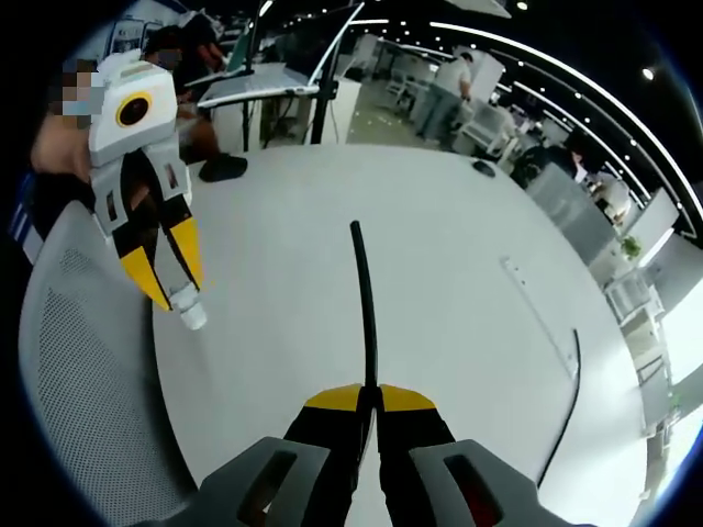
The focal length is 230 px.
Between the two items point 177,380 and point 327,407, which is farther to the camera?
point 177,380

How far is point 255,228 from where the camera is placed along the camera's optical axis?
0.305 meters

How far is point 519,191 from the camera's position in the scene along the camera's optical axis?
29.73 inches

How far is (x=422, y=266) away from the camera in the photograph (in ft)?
1.126

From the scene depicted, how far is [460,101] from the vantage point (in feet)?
7.637

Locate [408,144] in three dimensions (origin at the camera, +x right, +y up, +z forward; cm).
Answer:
(61.0, 170.7, 269.6)

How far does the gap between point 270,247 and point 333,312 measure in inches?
4.83

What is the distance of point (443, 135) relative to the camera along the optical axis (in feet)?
9.701

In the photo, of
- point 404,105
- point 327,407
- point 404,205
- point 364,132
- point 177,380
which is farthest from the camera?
point 404,105

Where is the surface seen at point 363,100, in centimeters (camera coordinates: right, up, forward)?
(2.2, 326.6, 350.6)

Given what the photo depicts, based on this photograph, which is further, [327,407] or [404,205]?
[404,205]

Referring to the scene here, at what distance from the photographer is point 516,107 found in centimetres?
208.9

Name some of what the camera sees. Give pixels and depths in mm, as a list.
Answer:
- gland [192, 314]: 121 mm

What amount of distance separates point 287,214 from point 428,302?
0.805 feet

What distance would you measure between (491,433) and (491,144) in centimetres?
295.2

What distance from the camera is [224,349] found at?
7.97 inches

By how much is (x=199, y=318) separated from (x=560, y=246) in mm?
953

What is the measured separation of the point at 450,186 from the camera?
0.547 m
